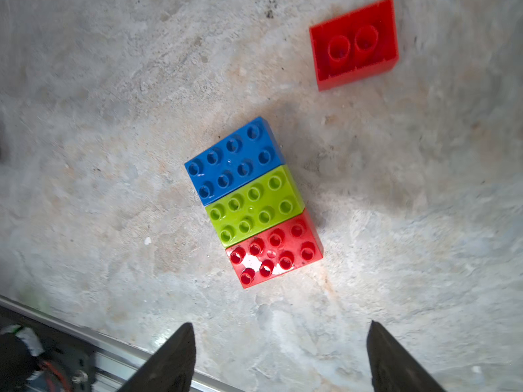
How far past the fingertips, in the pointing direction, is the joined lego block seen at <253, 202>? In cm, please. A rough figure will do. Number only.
8
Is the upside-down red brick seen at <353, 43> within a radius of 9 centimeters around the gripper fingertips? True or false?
False
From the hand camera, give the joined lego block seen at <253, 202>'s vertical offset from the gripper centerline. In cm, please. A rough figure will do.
2 up
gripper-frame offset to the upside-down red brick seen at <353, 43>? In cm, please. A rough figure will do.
5 to the right, 11 up and 11 forward
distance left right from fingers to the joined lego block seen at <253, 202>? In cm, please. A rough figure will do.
2 to the left
